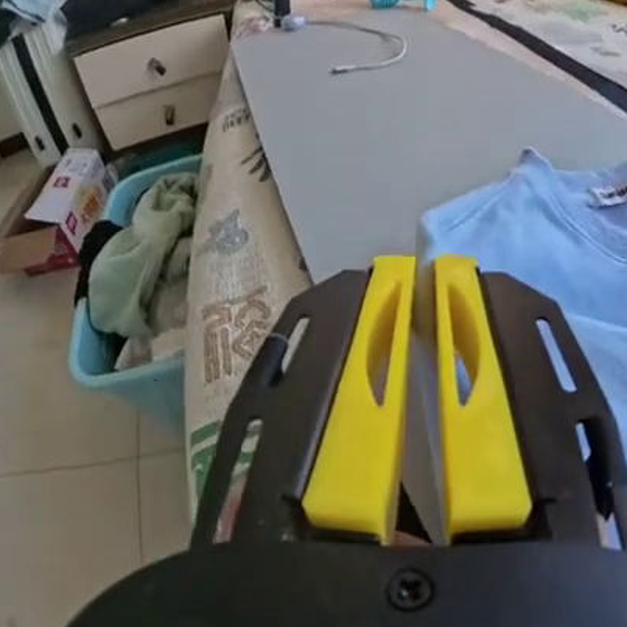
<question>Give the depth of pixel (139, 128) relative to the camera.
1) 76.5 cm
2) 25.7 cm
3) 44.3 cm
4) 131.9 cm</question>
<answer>4</answer>
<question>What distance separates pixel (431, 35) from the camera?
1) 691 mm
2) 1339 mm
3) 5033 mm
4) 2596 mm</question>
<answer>1</answer>
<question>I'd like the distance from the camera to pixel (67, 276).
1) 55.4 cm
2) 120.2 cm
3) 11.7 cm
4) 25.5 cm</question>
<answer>2</answer>
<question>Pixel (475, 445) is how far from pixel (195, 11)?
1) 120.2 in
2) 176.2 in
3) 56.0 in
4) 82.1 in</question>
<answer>3</answer>
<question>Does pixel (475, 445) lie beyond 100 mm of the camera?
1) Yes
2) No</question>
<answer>2</answer>
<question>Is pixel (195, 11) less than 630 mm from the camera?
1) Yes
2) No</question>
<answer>2</answer>
